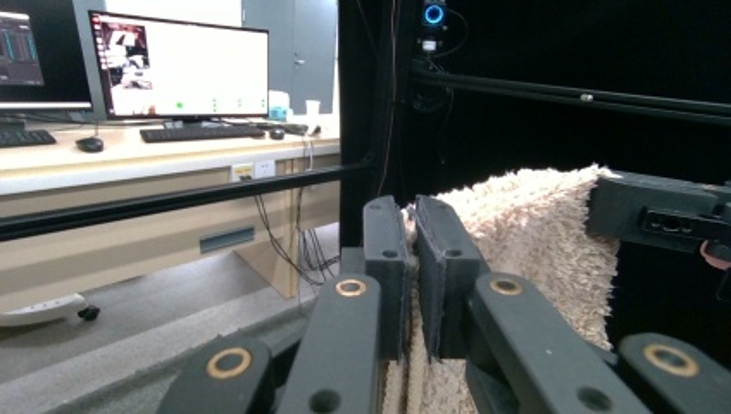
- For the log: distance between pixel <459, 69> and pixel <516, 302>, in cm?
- 125.4cm.
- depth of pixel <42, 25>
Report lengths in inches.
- 46.3in.
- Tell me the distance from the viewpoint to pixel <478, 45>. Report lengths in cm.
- 113.6cm.
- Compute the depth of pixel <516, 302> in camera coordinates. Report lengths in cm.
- 6.5cm.
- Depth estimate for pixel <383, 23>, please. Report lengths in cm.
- 117.5cm.
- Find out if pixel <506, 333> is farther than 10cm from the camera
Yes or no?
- No.
